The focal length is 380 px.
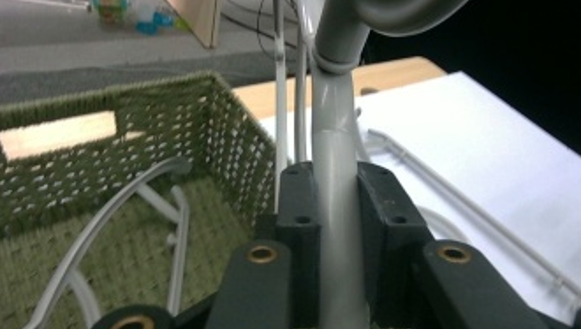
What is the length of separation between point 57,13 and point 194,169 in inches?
67.28

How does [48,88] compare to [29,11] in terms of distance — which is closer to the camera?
[48,88]

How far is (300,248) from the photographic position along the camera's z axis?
77 millimetres

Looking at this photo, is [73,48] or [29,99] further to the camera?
[73,48]

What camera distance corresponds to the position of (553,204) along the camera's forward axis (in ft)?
1.750

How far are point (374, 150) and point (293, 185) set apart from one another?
1.463 ft

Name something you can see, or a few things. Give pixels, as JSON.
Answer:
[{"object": "grey plastic hanger", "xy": [335, 88]}]

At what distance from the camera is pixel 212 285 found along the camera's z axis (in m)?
0.328

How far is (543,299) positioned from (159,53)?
1.643 meters

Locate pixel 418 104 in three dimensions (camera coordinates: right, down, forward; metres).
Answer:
(0.216, -0.101, 0.638)

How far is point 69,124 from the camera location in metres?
0.429

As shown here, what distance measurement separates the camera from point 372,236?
0.084 m

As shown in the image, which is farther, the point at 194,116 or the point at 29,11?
the point at 29,11

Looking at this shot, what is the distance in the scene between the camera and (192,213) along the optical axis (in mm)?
374

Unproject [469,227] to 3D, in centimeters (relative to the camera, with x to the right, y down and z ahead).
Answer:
(22.0, 7.8, 46.1)

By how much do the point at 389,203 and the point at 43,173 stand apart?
31.8 cm

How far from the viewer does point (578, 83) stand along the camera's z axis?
99.1 cm

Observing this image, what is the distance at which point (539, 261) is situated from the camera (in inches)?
17.50
